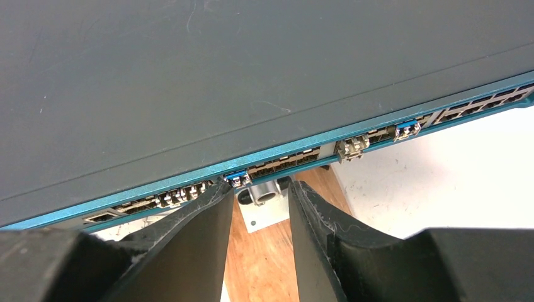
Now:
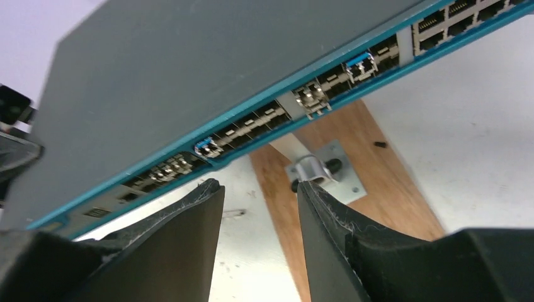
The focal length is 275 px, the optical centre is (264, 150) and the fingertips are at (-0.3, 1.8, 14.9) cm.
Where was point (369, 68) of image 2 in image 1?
[411, 132]
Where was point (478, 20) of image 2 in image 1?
[481, 109]
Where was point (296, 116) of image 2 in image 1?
[323, 156]
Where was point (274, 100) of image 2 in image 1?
[322, 145]
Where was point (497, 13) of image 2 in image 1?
[493, 106]
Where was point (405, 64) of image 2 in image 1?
[421, 129]
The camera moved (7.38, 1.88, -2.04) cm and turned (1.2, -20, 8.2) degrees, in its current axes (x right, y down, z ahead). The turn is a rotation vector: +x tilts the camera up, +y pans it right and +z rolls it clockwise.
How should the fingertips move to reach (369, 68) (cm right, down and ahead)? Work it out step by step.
Match in image 1: (411, 132)
Lens distortion: small
Without the rotation = (411, 132) rotated by (-1.2, 20, -8.2) degrees = (564, 97)
Parallax in x = 564 − 369 = 195 px
Pixels from centre = 564 − 264 = 300 px
Depth = (focal length × move right − pixels from centre × move ahead) ÷ parallax = (275 × 7.38 − 300 × (-2.04)) ÷ 195 = (2029.5 − (-612)) ÷ 195 = 2641.5 ÷ 195 = 13.5 cm
Right of the camera = (x − centre x) × depth ÷ focal length = (369 − 264) × 13.5 ÷ 275 = 5.2 cm
Down from the camera = (y − centre y) × depth ÷ focal length = (68 − 150) × 13.5 ÷ 275 = -4.0 cm
Offset = (right, down, depth) − fingertips = (5.2, -4.0, 13.5) − (-0.3, 1.8, 14.9) = (5.5, -5.8, -1.4) cm
Is that point where the fingertips would close? no
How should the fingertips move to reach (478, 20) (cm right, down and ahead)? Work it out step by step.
Match in image 1: (481, 109)
Lens distortion: small
Without the rotation = (481, 109) rotated by (-1.2, 20, -8.2) degrees = (692, 43)
Parallax in x = 692 − 478 = 214 px
Pixels from centre = 692 − 264 = 428 px
Depth = (focal length × move right − pixels from centre × move ahead) ÷ parallax = (275 × 7.38 − 428 × (-2.04)) ÷ 214 = (2029.5 − (-873.12)) ÷ 214 = 2902.62 ÷ 214 = 13.6 cm
Right of the camera ≈ 10.8 cm
Down from the camera ≈ -6.6 cm
Offset = (right, down, depth) − fingertips = (10.8, -6.6, 13.6) − (-0.3, 1.8, 14.9) = (11.1, -8.4, -1.3) cm
Is that point where the fingertips would close? no
